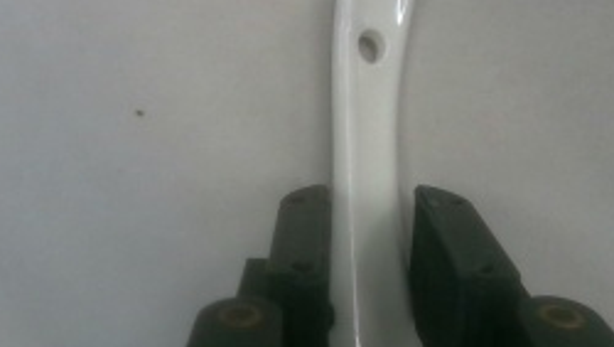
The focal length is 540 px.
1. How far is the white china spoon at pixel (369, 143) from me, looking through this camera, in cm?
11.0 centimetres
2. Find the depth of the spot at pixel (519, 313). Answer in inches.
2.4 inches
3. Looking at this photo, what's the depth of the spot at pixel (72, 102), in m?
0.118 metres
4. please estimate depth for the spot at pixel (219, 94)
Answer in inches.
4.6 inches
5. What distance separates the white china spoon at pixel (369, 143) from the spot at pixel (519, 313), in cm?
5.5 centimetres
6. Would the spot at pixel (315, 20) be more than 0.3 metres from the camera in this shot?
nope
